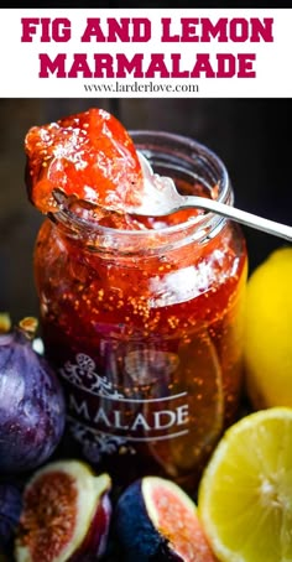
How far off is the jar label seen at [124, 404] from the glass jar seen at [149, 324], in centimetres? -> 3.7 cm
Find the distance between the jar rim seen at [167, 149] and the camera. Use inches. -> 25.1 in
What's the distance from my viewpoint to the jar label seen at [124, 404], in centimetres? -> 60.6 cm
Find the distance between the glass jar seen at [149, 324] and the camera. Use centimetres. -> 58.7 cm
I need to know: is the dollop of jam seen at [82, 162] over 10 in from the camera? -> Yes
